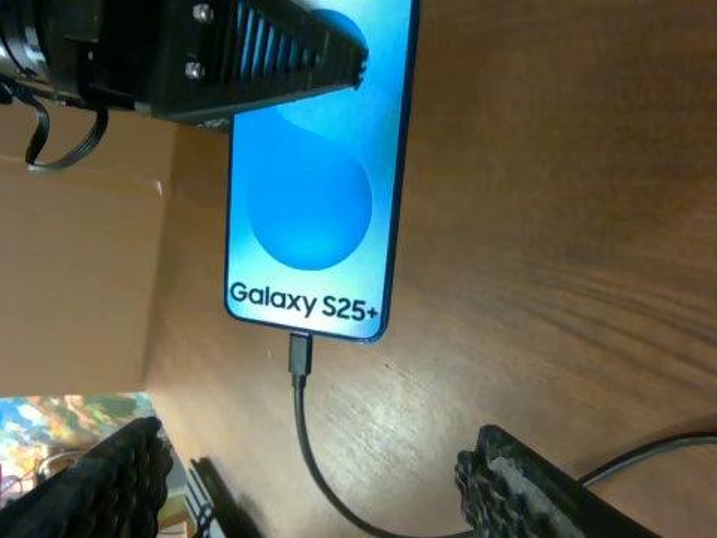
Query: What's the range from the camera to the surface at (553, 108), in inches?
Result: 10.6 in
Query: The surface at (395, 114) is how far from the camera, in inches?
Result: 7.1 in
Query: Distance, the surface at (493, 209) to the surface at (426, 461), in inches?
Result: 6.6 in
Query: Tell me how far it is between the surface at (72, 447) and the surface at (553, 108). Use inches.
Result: 119.3 in
